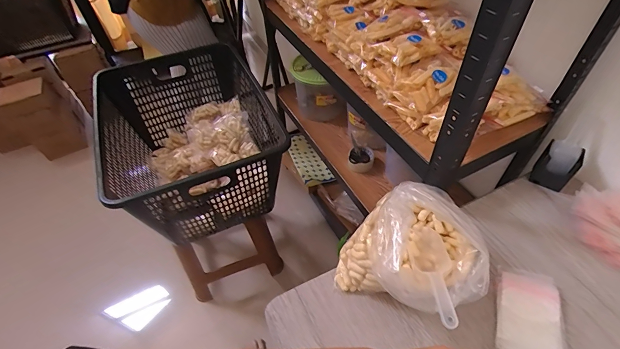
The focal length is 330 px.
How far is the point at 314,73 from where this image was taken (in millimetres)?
1255

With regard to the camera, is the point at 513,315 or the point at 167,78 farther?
the point at 167,78

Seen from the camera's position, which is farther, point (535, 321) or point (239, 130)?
point (239, 130)

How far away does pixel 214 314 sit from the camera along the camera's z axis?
140.1 cm

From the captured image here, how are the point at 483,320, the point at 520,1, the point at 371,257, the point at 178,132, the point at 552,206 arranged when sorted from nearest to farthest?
the point at 520,1, the point at 371,257, the point at 483,320, the point at 552,206, the point at 178,132

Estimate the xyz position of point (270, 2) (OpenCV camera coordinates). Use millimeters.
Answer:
(-145, -636, 1215)

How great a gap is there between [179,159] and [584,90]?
43.09 inches

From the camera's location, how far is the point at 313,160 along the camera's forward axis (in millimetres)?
1577

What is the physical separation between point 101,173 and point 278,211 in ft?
3.37

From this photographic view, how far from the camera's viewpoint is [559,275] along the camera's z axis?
565mm

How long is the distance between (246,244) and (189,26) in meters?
1.09

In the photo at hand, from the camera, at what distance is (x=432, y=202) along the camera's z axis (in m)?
0.47

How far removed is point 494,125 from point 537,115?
103mm

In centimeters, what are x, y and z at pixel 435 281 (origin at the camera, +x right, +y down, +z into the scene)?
(18.2, 15.4, 47.6)

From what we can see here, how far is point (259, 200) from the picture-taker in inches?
37.62

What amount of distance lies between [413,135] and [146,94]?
0.91m

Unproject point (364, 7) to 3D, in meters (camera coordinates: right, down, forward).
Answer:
(0.143, -0.442, 0.870)

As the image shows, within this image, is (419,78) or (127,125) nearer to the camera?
(419,78)

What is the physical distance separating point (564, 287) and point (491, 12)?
46.3cm

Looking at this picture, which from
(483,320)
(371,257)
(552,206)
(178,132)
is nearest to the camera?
(371,257)

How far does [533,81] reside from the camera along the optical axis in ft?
2.38

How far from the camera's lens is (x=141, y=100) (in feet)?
3.69

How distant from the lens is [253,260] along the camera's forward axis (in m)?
1.33
